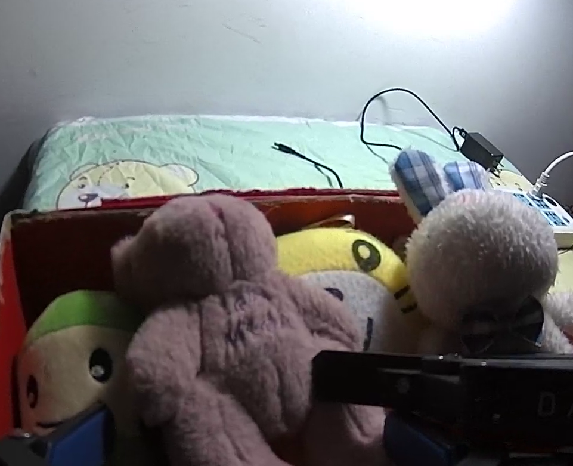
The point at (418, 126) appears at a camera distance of 77.7 centimetres.
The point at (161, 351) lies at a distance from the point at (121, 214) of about 10.0 centimetres.
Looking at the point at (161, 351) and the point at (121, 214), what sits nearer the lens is the point at (161, 351).
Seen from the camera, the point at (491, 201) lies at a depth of 18.6 centimetres.
